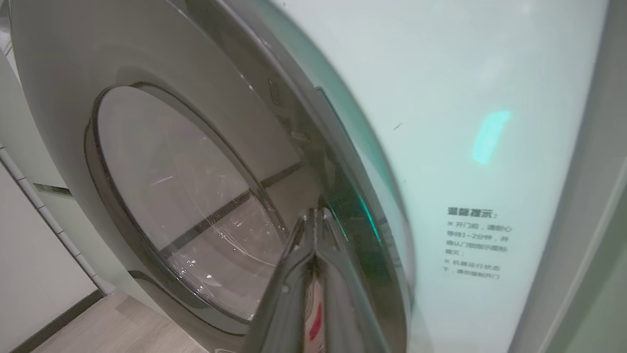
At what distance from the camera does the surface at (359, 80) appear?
0.134 m.
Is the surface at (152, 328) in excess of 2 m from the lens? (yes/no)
No.
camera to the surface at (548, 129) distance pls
0.111 m.
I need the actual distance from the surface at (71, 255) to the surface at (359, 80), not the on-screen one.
1.237 m.
